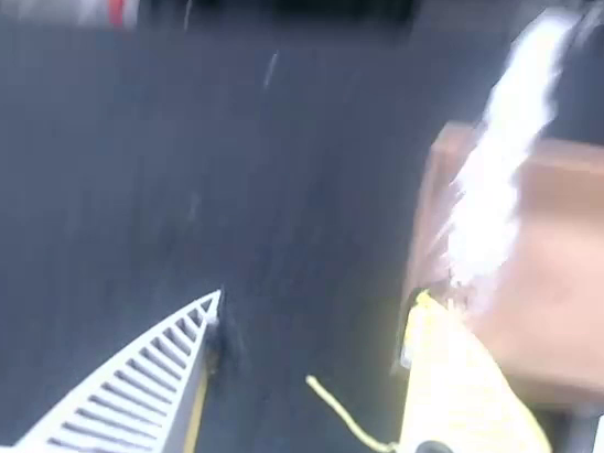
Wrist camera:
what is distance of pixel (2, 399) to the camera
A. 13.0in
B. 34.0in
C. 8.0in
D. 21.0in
A
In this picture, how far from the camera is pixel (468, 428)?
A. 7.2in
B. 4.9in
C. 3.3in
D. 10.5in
C
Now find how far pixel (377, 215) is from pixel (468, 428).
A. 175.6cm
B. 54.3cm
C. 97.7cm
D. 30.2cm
D
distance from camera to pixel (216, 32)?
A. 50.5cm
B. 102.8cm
A
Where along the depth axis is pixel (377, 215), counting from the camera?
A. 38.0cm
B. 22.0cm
A
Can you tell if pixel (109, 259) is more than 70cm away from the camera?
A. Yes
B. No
B
